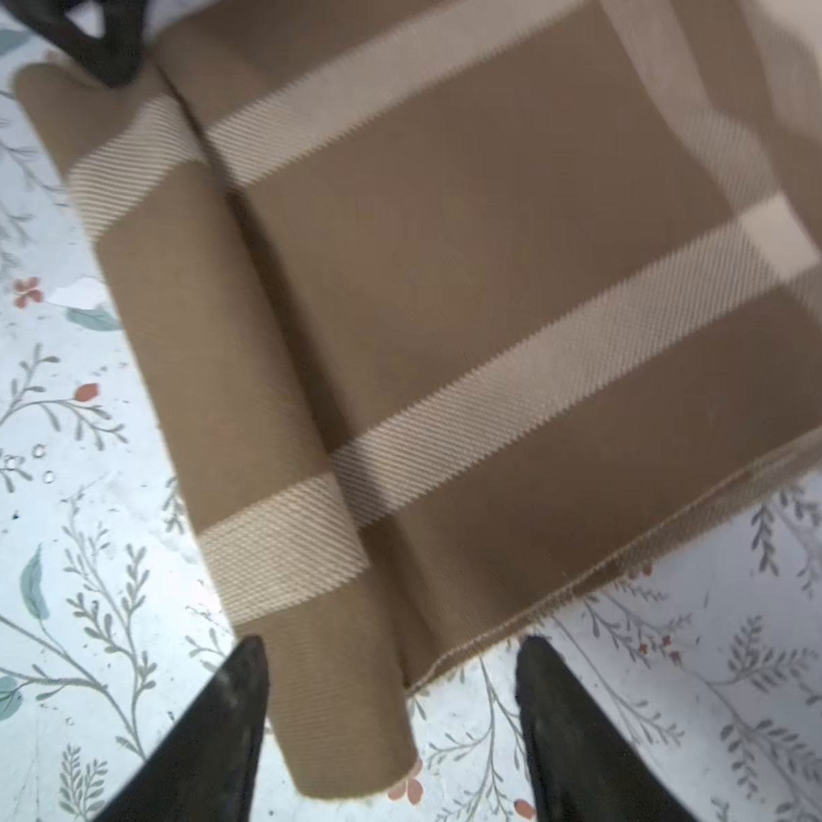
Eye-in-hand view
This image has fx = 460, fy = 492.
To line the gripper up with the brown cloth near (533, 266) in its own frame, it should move 5.9 centimeters to the right and 4.8 centimeters up.
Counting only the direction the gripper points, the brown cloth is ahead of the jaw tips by 14.2 centimeters.
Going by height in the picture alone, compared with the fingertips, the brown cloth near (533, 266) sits higher.
